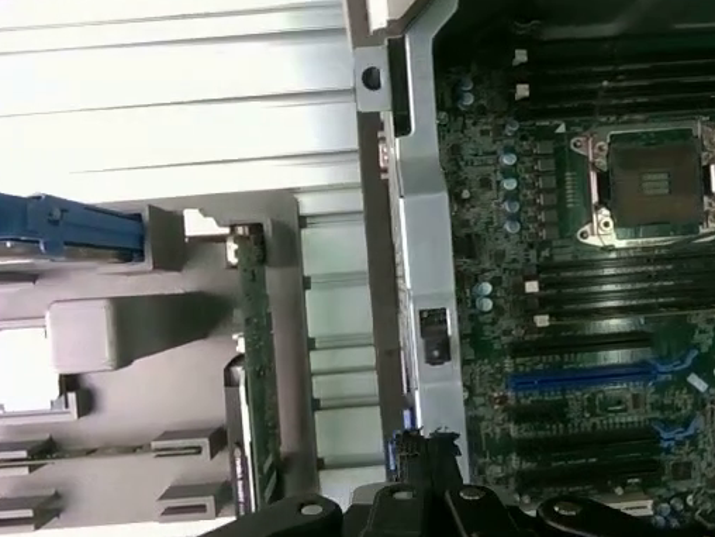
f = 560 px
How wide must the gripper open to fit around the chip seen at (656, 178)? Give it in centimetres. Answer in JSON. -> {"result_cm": 5.7}
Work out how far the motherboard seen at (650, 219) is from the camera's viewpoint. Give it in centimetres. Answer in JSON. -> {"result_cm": 34.5}
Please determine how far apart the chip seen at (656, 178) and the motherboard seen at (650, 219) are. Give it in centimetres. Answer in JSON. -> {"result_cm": 2.6}
